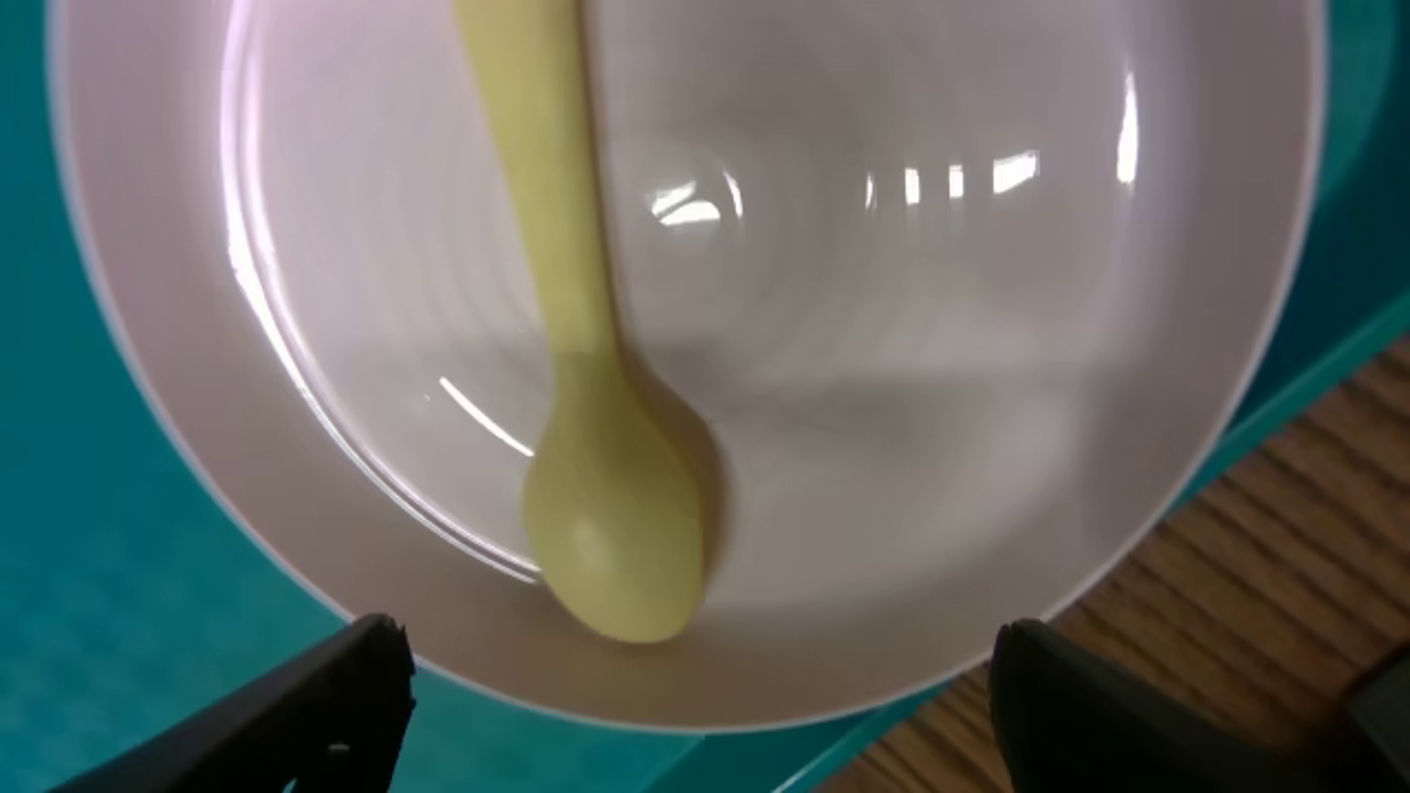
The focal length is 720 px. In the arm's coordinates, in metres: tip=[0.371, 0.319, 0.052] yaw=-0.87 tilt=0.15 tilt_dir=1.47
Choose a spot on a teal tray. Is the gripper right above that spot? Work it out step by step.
Teal tray: at (155, 613)
Where the gripper would land: (724, 494)
Offset right in the image ≈ -0.141 m
Offset up in the image ≈ -0.043 m
Image right, in the arm's axes = (cos(yaw), sin(yaw)) = (cos(-0.87), sin(-0.87)) = (0.645, -0.764)
Image up, in the arm's axes = (-sin(yaw), cos(yaw)) = (0.764, 0.645)
Move = offset right · image right + offset up · image up = -0.141 · (0.645, -0.764) + (-0.043) · (0.764, 0.645) = (-0.124, 0.080) m
New position = tip + move = (0.371, 0.319) + (-0.124, 0.080) = (0.247, 0.399) m
Length of the move = √((-0.124)² + 0.080²) = 0.148 m
Lined up (within 0.02 m)? 0.148 ≥ 0.02, so no
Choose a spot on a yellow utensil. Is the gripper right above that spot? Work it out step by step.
Yellow utensil: at (609, 485)
Where the gripper would land: (724, 494)
Offset right in the image ≈ -0.022 m
Offset up in the image ≈ 0.004 m
Image right, in the arm's axes = (cos(yaw), sin(yaw)) = (cos(-0.87), sin(-0.87)) = (0.645, -0.764)
Image up, in the arm's axes = (-sin(yaw), cos(yaw)) = (0.764, 0.645)
Move = offset right · image right + offset up · image up = -0.022 · (0.645, -0.764) + 0.004 · (0.764, 0.645) = (-0.011, 0.019) m
New position = tip + move = (0.371, 0.319) + (-0.011, 0.019) = (0.360, 0.338) m
Length of the move = √((-0.011)² + 0.019²) = 0.022 m
Lined up (within 0.02 m)? 0.022 ≥ 0.02, so no
